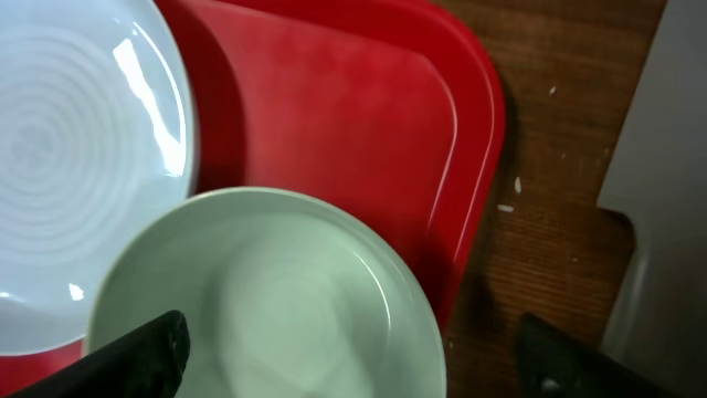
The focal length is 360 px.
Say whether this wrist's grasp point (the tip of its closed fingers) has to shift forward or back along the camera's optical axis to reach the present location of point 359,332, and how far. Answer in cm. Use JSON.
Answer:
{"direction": "forward", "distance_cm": 5.7}

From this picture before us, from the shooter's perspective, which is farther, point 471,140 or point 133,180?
point 133,180

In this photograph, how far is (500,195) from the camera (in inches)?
5.75

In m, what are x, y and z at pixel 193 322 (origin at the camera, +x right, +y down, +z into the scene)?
(-0.066, 0.053, 0.151)

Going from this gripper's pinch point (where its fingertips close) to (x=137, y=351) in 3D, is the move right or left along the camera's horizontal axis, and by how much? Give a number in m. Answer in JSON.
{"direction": "left", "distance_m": 0.043}

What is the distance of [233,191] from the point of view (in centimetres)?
11.7

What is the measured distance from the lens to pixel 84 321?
0.168 meters

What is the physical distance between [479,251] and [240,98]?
12.2 cm

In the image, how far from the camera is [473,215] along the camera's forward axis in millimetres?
134

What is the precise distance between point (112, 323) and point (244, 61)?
114 millimetres

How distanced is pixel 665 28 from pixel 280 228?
0.549ft

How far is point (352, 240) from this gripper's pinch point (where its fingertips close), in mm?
58

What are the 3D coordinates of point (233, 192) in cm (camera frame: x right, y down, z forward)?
(-3.8, -0.2, 11.7)

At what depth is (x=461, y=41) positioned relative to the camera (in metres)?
0.134

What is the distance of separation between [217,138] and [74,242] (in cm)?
8.7

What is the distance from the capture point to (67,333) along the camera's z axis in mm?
169

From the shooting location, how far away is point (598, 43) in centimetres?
14.0

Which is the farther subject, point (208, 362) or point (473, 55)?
point (208, 362)

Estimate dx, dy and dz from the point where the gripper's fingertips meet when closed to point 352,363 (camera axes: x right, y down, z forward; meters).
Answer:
(0.001, 0.036, 0.059)

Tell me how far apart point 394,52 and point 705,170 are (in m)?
0.122

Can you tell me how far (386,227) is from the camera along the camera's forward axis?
15.1 centimetres

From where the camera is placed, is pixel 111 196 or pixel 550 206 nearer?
pixel 550 206

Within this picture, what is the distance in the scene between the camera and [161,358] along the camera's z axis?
0.268 ft

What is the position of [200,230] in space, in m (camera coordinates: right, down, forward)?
(-0.057, 0.012, 0.137)

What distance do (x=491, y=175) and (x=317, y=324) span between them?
95mm
